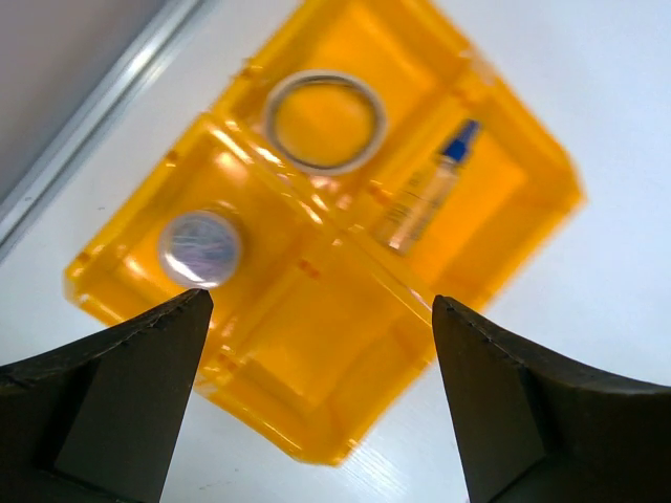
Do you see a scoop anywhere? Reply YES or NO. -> NO
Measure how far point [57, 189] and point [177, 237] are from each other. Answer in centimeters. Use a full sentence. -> The distance of point [57, 189] from point [177, 237] is about 12.9cm.
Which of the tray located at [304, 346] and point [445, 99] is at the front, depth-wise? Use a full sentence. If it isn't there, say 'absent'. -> In the comparison between the tray located at [304, 346] and point [445, 99], the closer to the camera is point [445, 99].
